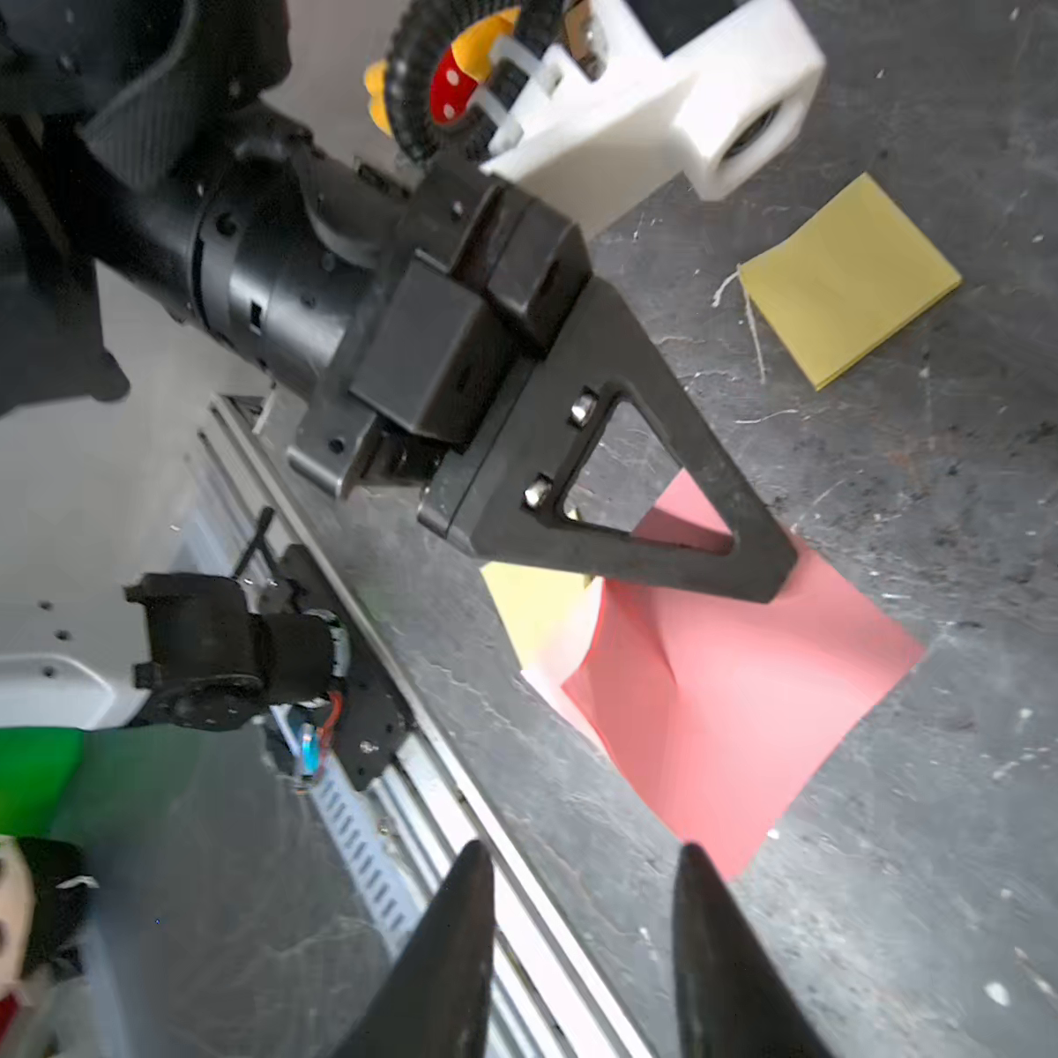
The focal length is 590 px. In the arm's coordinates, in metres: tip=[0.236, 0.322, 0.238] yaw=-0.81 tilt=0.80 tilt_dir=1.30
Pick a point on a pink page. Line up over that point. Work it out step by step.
Pink page: pixel (717, 692)
Where the gripper would land: (716, 788)
Offset right in the image ≈ 0.002 m
Offset up in the image ≈ 0.023 m
Image right, in the arm's axes = (cos(yaw), sin(yaw)) = (cos(-0.81), sin(-0.81)) = (0.689, -0.724)
Image up, in the arm's axes = (-sin(yaw), cos(yaw)) = (0.724, 0.689)
Move = offset right · image right + offset up · image up = 0.002 · (0.689, -0.724) + 0.023 · (0.724, 0.689) = (0.018, 0.014) m
New position = tip + move = (0.236, 0.322) + (0.018, 0.014) = (0.254, 0.336) m
Length of the move = √(0.018² + 0.014²) = 0.023 m
Already lined up (within 0.02 m)? 0.023 ≥ 0.02, so no
